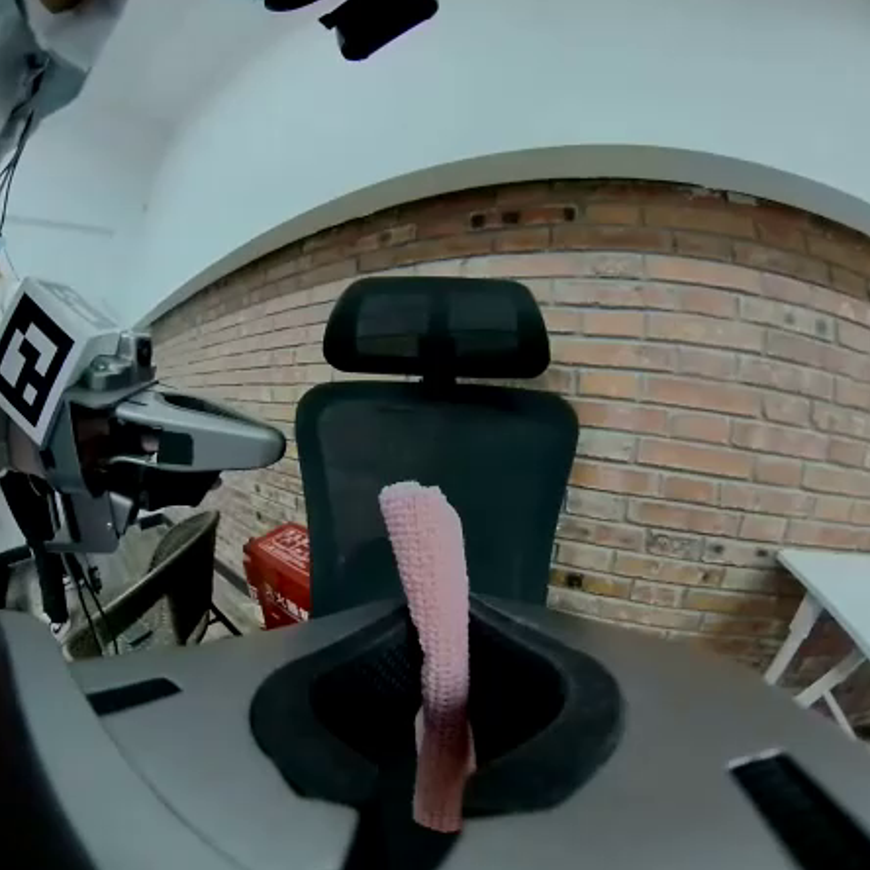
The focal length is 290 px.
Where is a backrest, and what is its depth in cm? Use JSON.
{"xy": [498, 447], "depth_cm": 54.7}
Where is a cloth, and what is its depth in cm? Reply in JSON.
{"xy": [445, 706], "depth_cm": 8.6}
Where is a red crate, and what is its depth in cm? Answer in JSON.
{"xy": [275, 559], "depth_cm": 74.8}
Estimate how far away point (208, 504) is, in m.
1.301
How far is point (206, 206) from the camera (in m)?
0.787
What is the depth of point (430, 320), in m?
0.464
